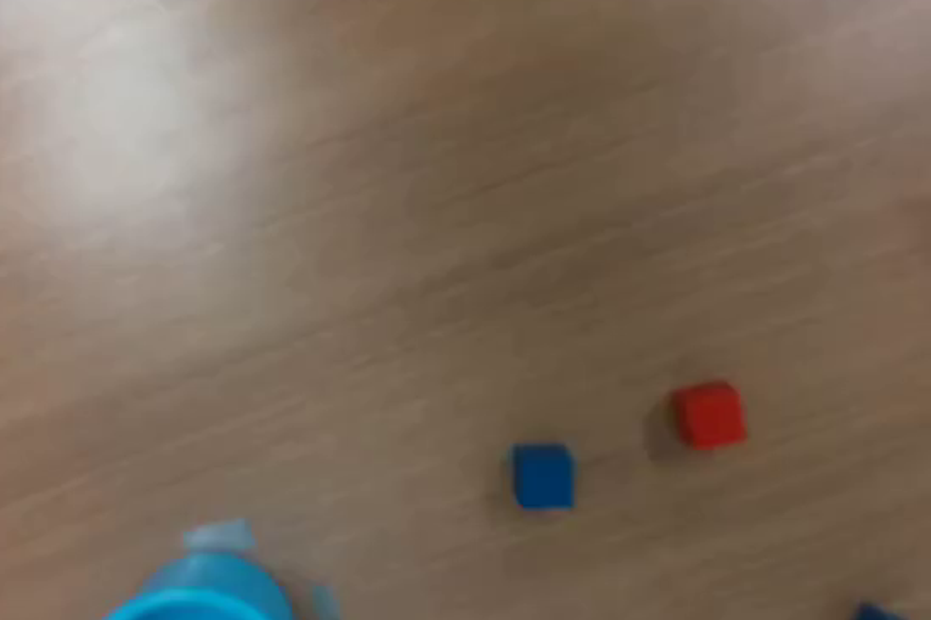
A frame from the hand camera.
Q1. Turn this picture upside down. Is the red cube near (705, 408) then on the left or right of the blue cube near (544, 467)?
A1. left

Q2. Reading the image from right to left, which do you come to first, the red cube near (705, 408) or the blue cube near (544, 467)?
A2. the red cube

